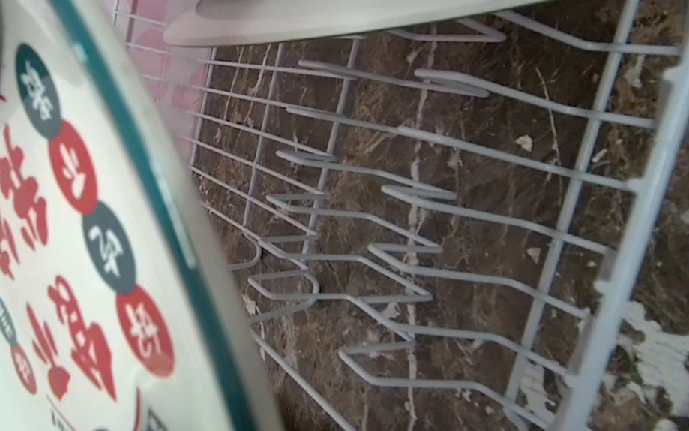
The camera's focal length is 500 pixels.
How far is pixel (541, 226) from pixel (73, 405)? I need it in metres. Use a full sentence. The distance from pixel (541, 226) to pixel (73, 405) is 0.232m.
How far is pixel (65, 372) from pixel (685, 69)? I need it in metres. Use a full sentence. The distance from pixel (65, 372) to pixel (685, 69) is 0.167m.
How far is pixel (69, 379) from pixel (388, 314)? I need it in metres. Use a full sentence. The distance from pixel (69, 379) to pixel (388, 314) is 0.247m.
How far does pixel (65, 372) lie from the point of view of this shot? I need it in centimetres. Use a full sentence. The range from the camera to pixel (65, 372) is 11.9cm.
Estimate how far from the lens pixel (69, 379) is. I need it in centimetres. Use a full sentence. From where the picture was taken, pixel (69, 379) is about 12.0cm away.
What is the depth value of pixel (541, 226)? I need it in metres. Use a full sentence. The estimated depth of pixel (541, 226) from the camera is 0.286m.
